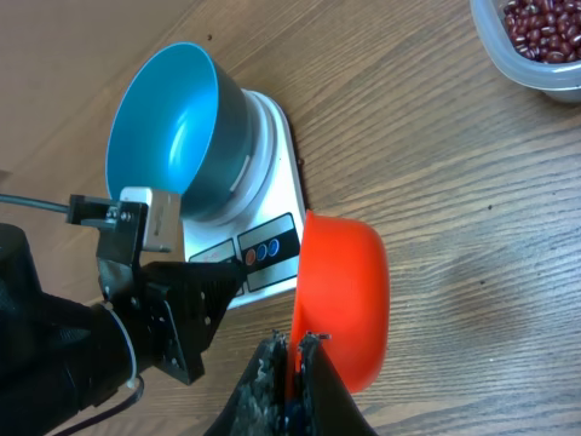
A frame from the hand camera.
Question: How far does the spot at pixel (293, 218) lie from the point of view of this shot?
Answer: ~342mm

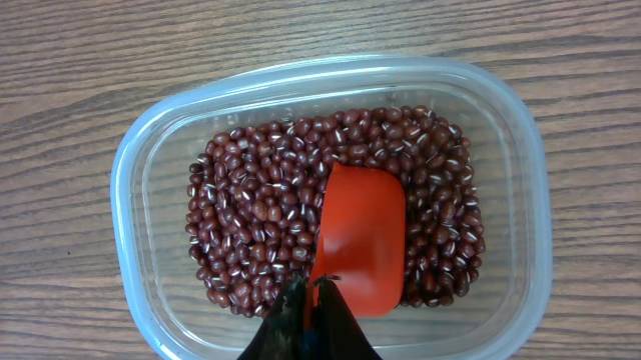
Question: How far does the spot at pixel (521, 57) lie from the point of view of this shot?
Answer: ~170mm

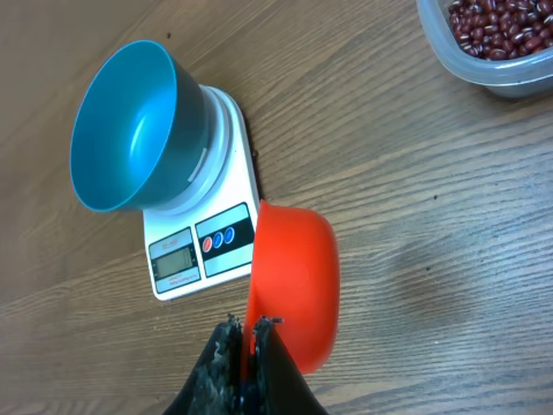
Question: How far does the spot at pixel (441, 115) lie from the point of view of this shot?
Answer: ~283mm

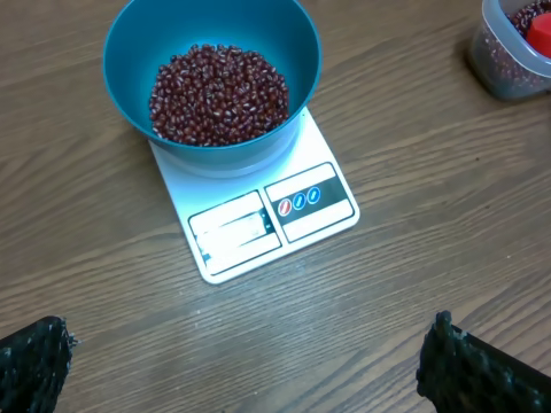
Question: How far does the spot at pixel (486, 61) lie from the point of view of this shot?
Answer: ~385mm

